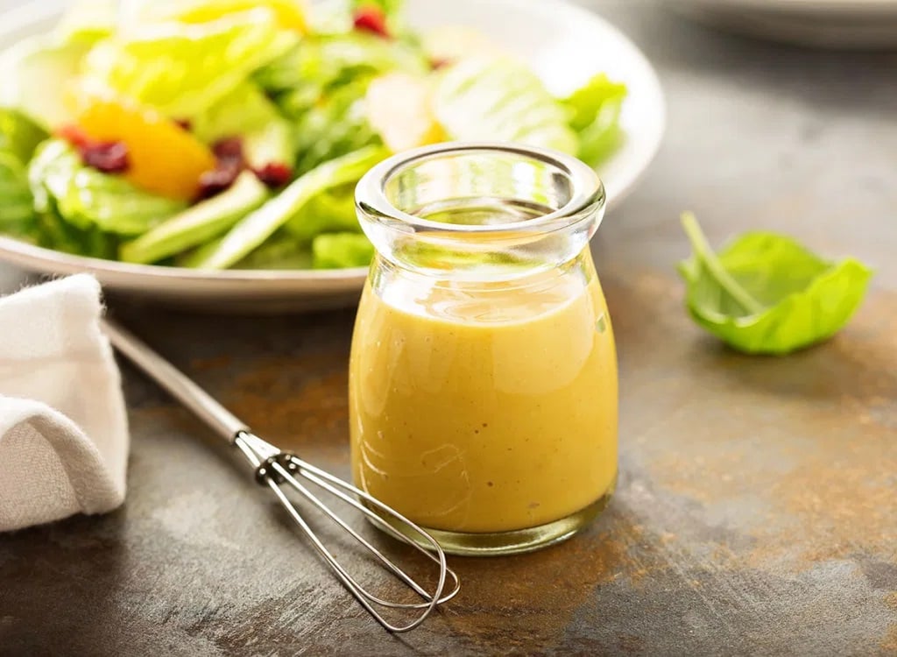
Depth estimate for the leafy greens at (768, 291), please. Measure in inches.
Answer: ~17.8in
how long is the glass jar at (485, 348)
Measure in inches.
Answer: ~3.2in
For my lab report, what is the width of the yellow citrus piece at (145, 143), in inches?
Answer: ~0.7in
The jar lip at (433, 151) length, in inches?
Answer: ~1.9in
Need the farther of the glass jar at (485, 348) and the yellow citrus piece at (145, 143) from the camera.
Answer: the yellow citrus piece
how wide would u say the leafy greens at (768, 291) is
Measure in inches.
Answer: ~1.1in
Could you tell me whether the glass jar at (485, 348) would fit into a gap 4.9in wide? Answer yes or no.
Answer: yes
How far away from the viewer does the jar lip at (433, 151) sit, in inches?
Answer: ~14.5in
